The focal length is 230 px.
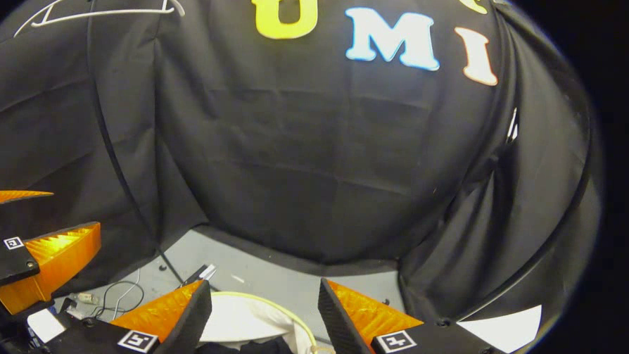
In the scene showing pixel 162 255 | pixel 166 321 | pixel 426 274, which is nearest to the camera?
pixel 166 321

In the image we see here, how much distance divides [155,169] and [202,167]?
0.770 feet

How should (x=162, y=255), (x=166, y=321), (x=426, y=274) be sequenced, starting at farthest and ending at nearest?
(x=426, y=274) → (x=162, y=255) → (x=166, y=321)

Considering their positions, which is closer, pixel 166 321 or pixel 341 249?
pixel 166 321

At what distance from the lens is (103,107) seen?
0.53 m

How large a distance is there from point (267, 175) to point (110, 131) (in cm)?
69.3

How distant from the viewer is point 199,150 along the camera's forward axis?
915 mm

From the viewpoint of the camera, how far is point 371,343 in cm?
7.0

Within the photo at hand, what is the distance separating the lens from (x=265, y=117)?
2.773ft

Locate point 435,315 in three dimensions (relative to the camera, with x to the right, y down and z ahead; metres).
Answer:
(0.577, 0.648, 0.704)

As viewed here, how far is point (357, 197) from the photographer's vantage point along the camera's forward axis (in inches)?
36.15

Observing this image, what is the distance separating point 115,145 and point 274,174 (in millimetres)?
682

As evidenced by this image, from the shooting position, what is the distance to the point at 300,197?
3.134ft

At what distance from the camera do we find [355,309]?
0.10 metres

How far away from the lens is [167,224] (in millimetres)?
927

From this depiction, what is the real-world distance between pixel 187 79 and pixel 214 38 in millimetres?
245

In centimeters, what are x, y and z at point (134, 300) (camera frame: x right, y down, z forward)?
(-73.0, 60.3, 58.6)

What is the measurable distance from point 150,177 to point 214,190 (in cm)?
31.8

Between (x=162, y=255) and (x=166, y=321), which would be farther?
(x=162, y=255)

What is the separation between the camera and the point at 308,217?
3.238 feet

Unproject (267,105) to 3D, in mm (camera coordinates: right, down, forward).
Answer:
(-174, -317, 827)

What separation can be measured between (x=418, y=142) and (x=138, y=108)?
1137 mm

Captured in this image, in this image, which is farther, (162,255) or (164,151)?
(164,151)
